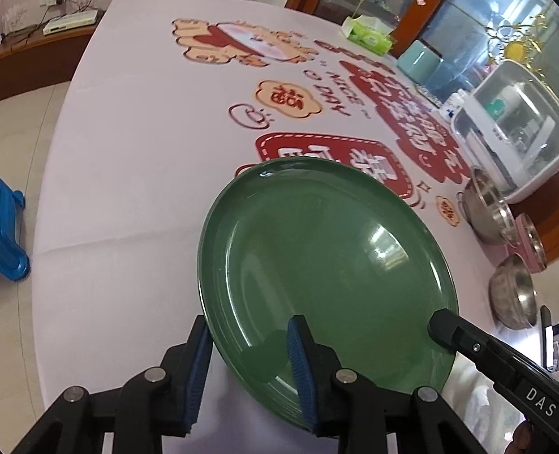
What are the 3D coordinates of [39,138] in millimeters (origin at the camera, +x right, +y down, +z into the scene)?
(-1152, -485, 922)

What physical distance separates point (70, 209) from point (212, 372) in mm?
154

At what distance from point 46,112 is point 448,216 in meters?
1.749

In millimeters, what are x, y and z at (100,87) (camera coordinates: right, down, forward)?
(-191, -164, 232)

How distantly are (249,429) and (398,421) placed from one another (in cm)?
11.3

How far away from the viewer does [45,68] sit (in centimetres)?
98.0

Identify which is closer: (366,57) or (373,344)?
(373,344)

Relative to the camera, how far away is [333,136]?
1.033ft

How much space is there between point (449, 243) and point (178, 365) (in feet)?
1.129

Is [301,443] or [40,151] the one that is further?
[40,151]

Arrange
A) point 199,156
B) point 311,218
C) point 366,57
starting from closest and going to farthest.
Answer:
1. point 311,218
2. point 199,156
3. point 366,57

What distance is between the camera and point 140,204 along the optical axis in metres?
0.183

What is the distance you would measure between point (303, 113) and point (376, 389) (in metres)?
0.313

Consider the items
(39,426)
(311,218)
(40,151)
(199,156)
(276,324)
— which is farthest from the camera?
(40,151)

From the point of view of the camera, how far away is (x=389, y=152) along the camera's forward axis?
1.156 ft

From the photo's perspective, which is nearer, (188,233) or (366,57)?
(188,233)

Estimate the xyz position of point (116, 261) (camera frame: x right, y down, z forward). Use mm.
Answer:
(-106, 21, 156)

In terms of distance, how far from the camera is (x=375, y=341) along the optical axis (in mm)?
146

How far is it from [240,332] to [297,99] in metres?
0.308

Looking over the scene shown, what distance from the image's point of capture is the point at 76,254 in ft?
0.481

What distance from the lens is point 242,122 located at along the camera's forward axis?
26.9 centimetres

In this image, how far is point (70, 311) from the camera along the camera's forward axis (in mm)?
128

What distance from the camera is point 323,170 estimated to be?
0.618 feet
